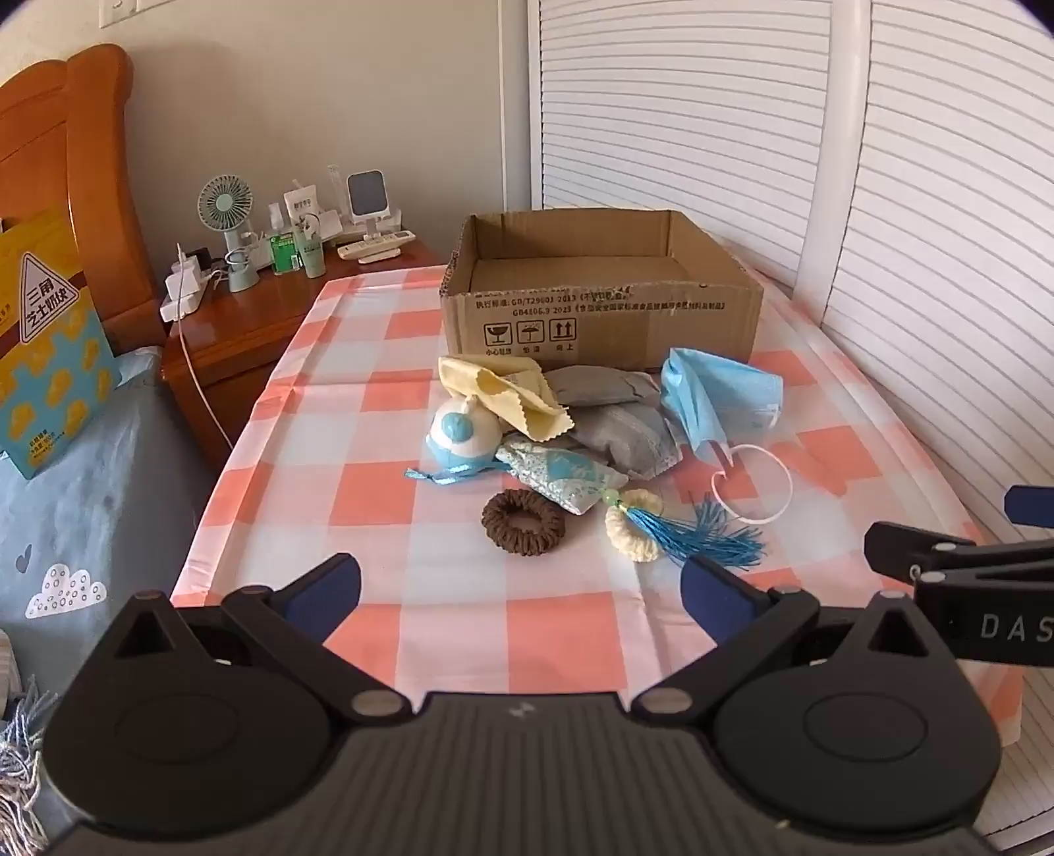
Which half of the picture would contain the blue tassel, right or left, after a flip that keeps the top and bottom edges where they are?
left
Assuming x increases rightward, does the blue tassel have a smaller x-coordinate than the image's centre pixel?
no
